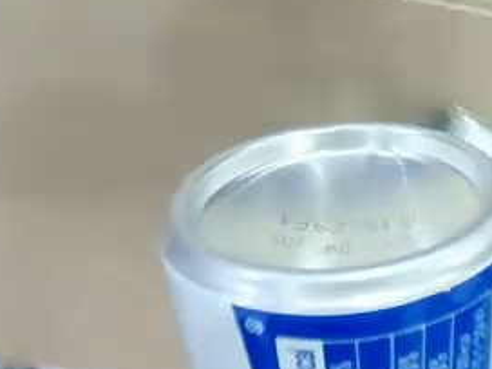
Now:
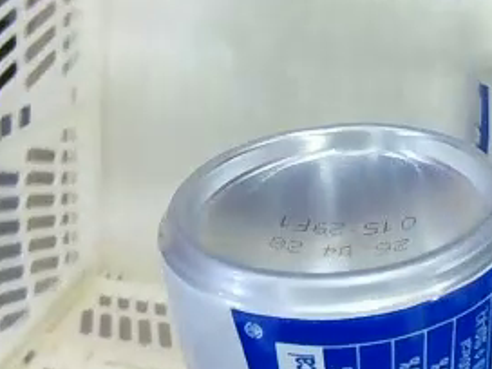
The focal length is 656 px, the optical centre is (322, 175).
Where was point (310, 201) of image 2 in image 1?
moved
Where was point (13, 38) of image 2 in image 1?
out of view
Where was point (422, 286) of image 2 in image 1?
moved
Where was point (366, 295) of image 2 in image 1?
moved
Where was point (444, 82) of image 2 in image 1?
out of view
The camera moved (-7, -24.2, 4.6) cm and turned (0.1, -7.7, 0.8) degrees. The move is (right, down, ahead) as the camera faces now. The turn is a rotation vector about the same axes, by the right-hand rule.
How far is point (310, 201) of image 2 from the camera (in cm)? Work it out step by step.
In image 1: it moved, so can't triangulate
Estimated depth ≈ 9.7 cm
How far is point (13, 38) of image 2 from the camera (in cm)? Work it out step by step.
In image 1: out of view, so can't triangulate
Estimated depth ≈ 25.7 cm
